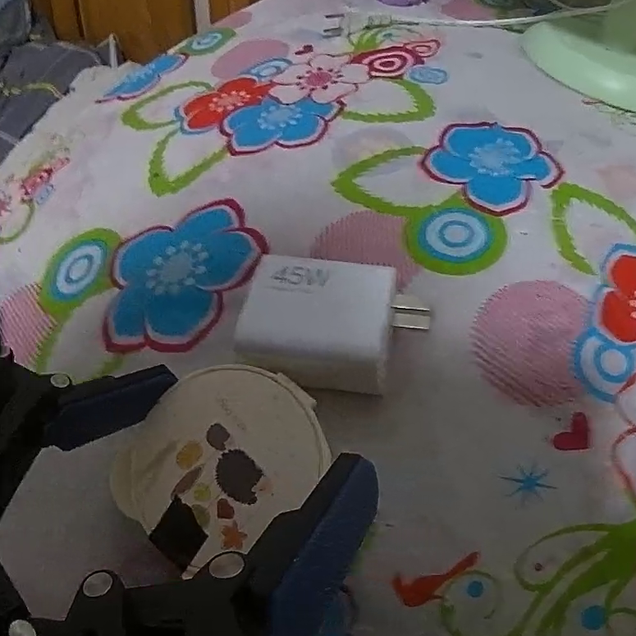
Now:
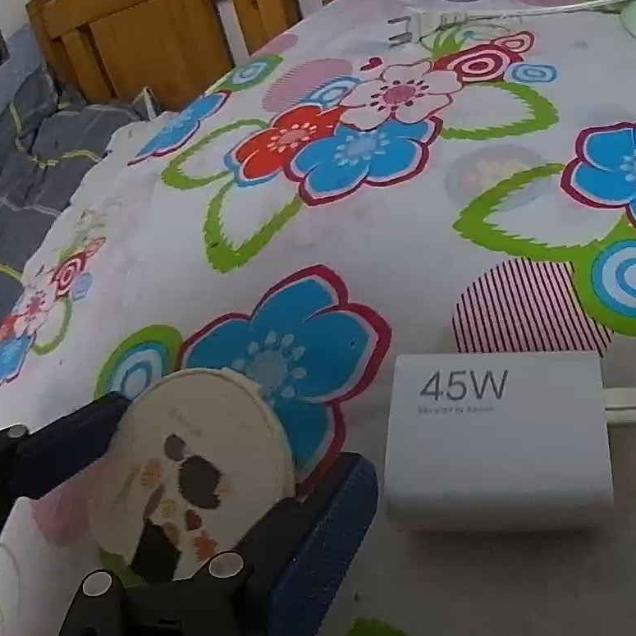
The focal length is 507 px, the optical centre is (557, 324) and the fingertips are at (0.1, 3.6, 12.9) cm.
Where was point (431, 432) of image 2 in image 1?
[272, 301]
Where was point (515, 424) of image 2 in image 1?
[327, 305]
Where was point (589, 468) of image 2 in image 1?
[368, 342]
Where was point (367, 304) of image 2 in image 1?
[257, 228]
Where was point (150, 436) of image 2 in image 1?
[86, 304]
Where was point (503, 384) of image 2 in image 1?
[326, 279]
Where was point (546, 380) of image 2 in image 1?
[354, 280]
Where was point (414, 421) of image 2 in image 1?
[263, 293]
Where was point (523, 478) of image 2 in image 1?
[323, 337]
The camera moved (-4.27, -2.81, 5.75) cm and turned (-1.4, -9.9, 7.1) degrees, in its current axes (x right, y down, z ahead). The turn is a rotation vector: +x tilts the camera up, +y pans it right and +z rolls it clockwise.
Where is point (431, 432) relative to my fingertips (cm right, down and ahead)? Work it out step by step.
Match in image 1: (272, 301)
Lens distortion: large, but it has little effect on this depth
Without the rotation = (272, 301) rotated by (1.4, 9.9, -7.1) degrees = (376, 318)
Disparity in y = 318 - 432 = -114 px
Pixels from centre = 318 - 324 = -6 px
Depth = (focal length * move down - pixels from centre * move ahead) / disparity = (507 * (-2.81) - (-6) * 5.75) / (-114) = (-1424.67 - (-34.5)) / (-114) = -1390.17 / (-114) = 12.2 cm
Right of the camera ~ -3.2 cm
Down from the camera ~ 2.7 cm
From the fingertips = (right, down, depth) - fingertips = (-3.2, 2.7, 12.2) - (0.1, 3.6, 12.9) = (-3.3, -0.9, -0.7) cm
Is that point where the fingertips would close? maybe
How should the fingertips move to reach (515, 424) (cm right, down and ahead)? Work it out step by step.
Match in image 1: (327, 305)
Lens distortion: large, but it has little effect on this depth
Without the rotation = (327, 305) rotated by (1.4, 9.9, -7.1) degrees = (424, 316)
Disparity in y = 316 - 424 = -108 px
Pixels from centre = 316 - 324 = -8 px
Depth = (focal length * move down - pixels from centre * move ahead) / disparity = (507 * (-2.81) - (-8) * 5.75) / (-108) = (-1424.67 - (-46)) / (-108) = -1378.67 / (-108) = 12.8 cm
Right of the camera = (x - centre x) * depth / focal length = (515 - 557) * 12.8 / 507 = -1.1 cm
Down from the camera = (y - centre y) * depth / focal length = (424 - 324) * 12.8 / 507 = 2.5 cm
From the fingertips = (right, down, depth) - fingertips = (-1.1, 2.5, 12.8) - (0.1, 3.6, 12.9) = (-1.2, -1.1, -0.1) cm
Is that point where the fingertips would close? maybe
